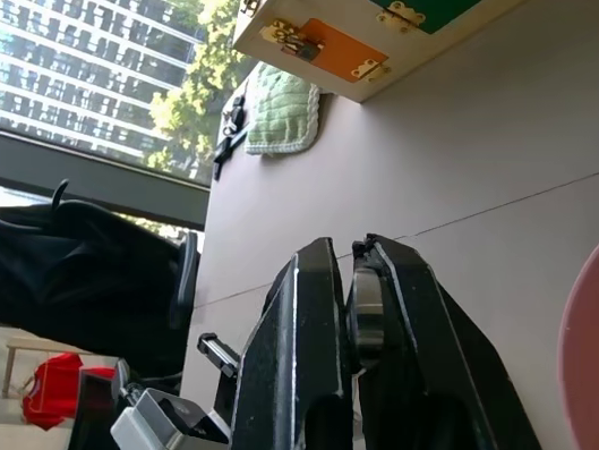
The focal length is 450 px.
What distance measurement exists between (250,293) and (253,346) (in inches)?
18.83

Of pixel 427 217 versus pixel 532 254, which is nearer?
pixel 532 254

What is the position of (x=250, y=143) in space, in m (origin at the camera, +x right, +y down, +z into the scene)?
(-0.060, -0.099, 0.554)

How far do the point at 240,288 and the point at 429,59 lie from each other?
359 millimetres

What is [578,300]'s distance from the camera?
0.463 feet

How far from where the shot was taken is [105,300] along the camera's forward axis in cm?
89.2

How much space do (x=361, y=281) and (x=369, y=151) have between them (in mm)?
321

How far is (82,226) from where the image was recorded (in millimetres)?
878

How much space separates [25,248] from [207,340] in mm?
734

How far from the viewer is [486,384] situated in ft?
0.197

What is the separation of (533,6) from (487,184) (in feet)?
0.353

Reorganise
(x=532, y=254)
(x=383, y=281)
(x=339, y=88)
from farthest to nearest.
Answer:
(x=339, y=88)
(x=532, y=254)
(x=383, y=281)

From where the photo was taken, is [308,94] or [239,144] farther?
[239,144]

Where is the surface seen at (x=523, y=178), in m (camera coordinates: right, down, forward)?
(0.122, -0.025, 0.242)

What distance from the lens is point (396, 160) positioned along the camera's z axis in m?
0.346

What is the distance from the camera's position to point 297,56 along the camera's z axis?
0.337m

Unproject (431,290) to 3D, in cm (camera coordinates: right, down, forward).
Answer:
(2.1, 1.1, 7.2)

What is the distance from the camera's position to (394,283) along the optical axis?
7.4 centimetres

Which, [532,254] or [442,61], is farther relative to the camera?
[442,61]

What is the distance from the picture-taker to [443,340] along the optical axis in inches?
2.51

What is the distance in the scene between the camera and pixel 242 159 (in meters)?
0.673

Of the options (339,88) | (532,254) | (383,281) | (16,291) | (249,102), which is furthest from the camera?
(16,291)

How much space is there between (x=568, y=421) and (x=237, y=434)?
0.433 ft
